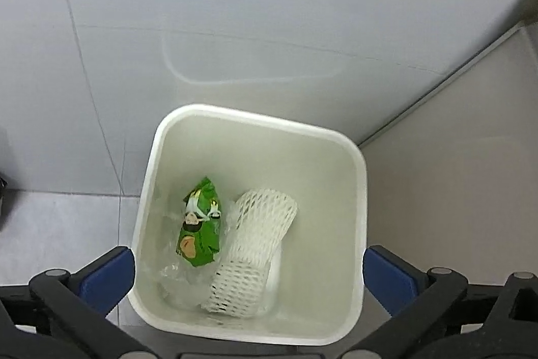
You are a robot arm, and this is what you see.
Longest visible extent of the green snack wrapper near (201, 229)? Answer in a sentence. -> Lengthwise, the green snack wrapper near (201, 229) comes in at around 99mm.
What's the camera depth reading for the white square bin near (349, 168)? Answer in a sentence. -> Judging by eye, the white square bin near (349, 168) is 346mm from the camera.
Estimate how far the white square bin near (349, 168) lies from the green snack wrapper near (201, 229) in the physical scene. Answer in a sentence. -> The distance of the green snack wrapper near (201, 229) from the white square bin near (349, 168) is about 172mm.
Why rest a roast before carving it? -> Resting lets the juices settle so the meat stays moist when carved.
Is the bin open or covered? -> The bin is open at the top.
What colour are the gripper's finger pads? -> The gripper's finger pads are dark blue.
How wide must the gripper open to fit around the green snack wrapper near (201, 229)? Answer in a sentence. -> The width across the green snack wrapper near (201, 229) works out to 43mm.
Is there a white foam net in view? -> Yes, a white foam net is in view.
